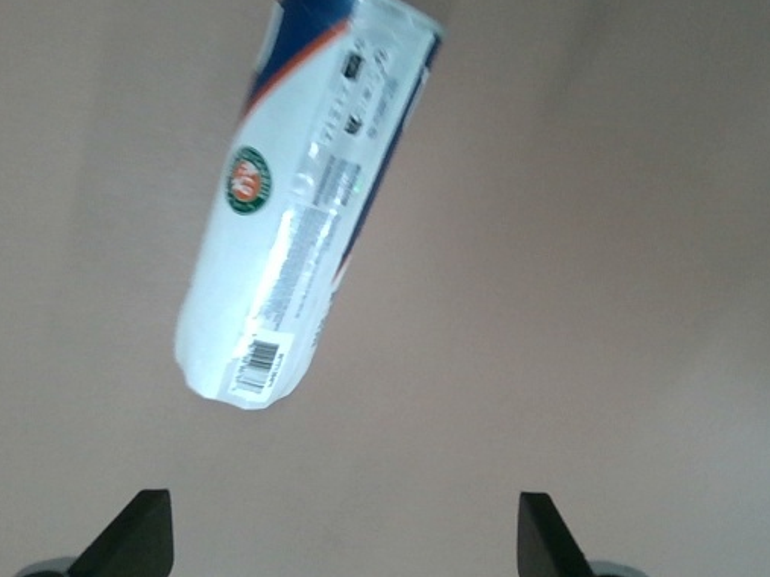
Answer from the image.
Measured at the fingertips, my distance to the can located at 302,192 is 0.146 meters.
